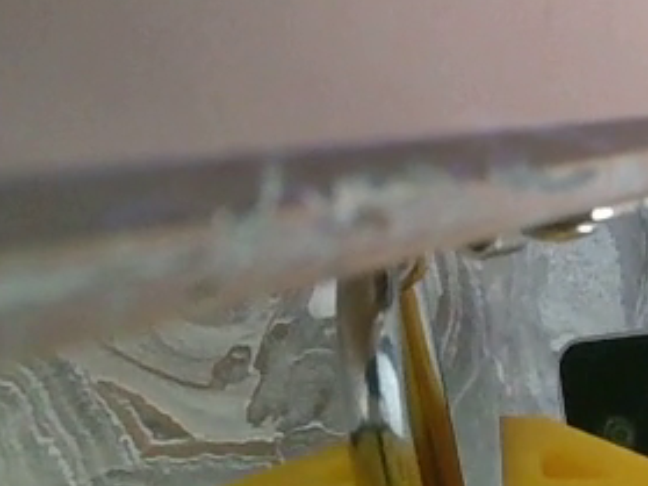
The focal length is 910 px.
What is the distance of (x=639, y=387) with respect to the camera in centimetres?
19.0

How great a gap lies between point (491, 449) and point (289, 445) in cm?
10.1

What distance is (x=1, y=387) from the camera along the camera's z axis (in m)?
0.129

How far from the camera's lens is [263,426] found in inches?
6.76

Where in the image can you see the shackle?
(365, 377)

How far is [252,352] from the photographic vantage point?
0.168 meters

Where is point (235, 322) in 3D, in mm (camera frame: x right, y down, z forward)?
(-15, 13, 164)

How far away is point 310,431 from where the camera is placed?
18.3 centimetres

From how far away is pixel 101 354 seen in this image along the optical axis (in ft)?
0.464

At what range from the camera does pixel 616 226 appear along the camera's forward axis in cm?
31.9

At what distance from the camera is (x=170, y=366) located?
15.3 centimetres

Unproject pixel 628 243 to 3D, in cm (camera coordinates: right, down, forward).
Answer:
(11.2, 0.0, 32.8)
